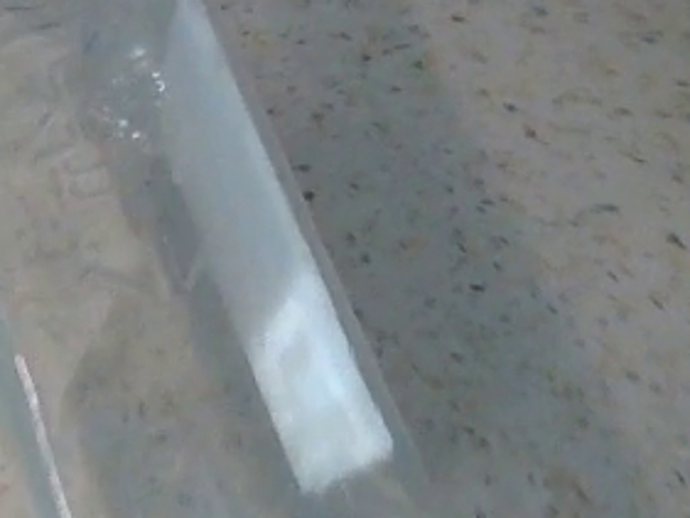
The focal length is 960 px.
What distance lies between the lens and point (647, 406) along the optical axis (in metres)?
0.233

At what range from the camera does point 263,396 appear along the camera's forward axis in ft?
0.454

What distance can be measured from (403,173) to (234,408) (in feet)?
0.391

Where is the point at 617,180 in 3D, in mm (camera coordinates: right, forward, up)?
(67, 255, 19)

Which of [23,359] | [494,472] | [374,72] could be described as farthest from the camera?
[374,72]

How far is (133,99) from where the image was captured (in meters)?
0.144

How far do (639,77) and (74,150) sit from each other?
176 mm

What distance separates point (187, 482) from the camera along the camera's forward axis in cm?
13.1

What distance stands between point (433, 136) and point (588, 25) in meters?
0.056

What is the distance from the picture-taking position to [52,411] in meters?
0.131

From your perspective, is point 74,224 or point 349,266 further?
point 349,266

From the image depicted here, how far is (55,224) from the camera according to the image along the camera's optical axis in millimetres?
136

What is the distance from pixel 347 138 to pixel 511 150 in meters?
0.042

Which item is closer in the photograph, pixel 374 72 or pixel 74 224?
pixel 74 224

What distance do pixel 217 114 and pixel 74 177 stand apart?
2.4 centimetres

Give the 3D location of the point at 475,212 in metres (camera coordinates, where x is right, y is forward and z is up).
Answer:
(0.031, 0.244, 0.011)

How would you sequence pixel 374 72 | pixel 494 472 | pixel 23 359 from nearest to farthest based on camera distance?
pixel 23 359, pixel 494 472, pixel 374 72

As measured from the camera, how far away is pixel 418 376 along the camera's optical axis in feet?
0.736

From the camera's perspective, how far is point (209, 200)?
0.474 feet

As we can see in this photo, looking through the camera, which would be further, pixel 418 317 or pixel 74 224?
pixel 418 317

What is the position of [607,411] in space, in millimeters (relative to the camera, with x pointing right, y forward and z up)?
(60, 231, -35)

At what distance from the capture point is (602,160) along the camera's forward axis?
25.6 cm

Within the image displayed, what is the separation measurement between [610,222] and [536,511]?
75 mm
